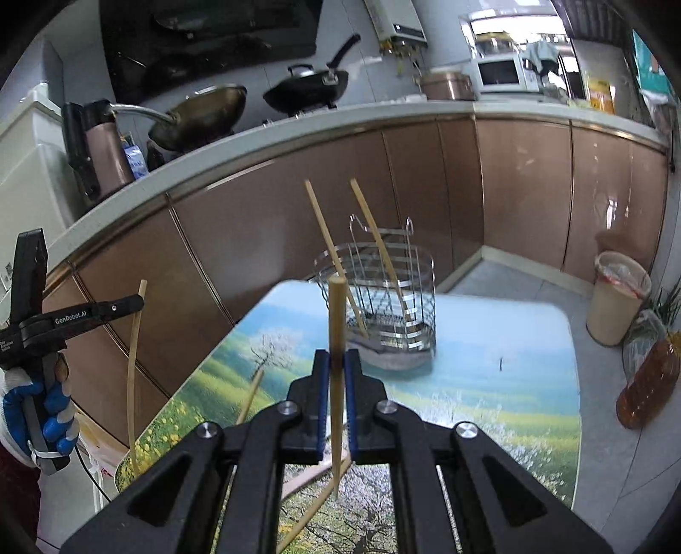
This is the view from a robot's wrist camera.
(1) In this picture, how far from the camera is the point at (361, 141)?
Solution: 59.4 centimetres.
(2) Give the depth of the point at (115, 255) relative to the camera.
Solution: 36.3 centimetres.
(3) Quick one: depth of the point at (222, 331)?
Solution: 55.6 centimetres.
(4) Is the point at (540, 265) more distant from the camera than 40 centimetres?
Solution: Yes.
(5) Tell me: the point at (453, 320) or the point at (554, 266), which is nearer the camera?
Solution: The point at (453, 320).
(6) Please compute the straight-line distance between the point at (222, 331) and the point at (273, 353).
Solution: 21.4 centimetres.
